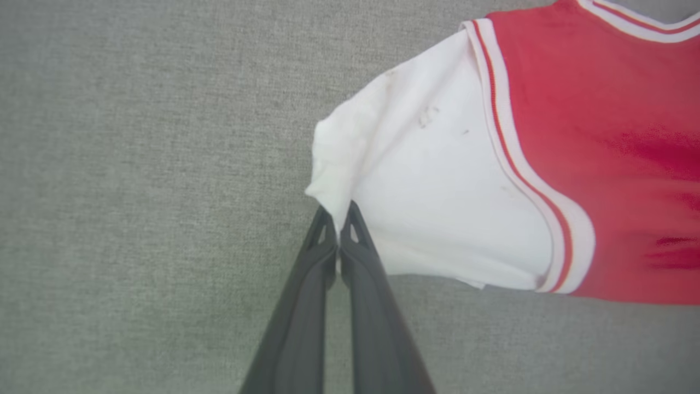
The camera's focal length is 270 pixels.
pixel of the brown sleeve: Not in view.
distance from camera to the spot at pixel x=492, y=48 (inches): 5.8
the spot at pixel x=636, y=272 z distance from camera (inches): 5.7
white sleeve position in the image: x=427, y=180
